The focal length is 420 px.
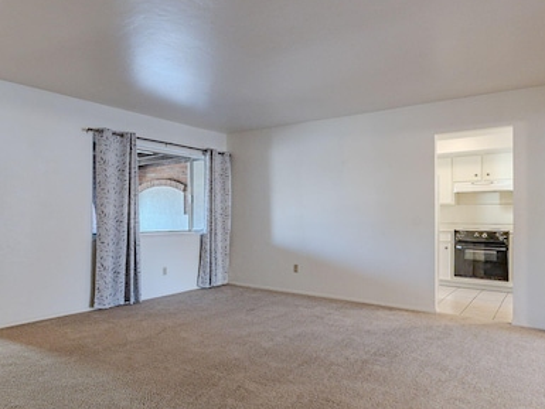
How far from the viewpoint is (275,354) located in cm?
337

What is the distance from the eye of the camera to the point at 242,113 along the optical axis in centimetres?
538

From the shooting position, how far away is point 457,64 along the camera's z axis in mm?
3911

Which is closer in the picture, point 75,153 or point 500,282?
point 75,153

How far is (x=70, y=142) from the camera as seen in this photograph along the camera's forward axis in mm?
4388

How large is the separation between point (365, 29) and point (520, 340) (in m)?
3.09

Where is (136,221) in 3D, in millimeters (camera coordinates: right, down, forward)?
(-1684, 210, 4944)

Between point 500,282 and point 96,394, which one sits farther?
point 500,282

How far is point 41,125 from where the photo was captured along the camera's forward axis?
13.5 feet

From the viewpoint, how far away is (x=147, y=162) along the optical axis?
18.6ft

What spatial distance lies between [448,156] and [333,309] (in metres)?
3.44

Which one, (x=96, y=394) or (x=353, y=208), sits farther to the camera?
(x=353, y=208)

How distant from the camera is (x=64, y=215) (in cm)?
431

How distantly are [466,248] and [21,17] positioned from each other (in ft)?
21.7

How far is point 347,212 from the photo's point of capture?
5.76 metres

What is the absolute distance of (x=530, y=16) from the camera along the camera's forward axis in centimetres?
302

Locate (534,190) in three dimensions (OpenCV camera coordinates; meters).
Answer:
(2.56, -0.13, 4.69)

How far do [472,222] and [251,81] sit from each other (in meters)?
4.70

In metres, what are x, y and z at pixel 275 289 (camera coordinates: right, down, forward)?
(0.01, 1.26, 6.25)

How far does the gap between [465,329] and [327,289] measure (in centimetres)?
180

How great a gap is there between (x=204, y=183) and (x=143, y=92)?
2.25 meters

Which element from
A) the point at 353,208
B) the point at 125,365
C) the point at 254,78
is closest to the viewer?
the point at 125,365

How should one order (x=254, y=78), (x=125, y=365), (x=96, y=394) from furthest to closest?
1. (x=254, y=78)
2. (x=125, y=365)
3. (x=96, y=394)
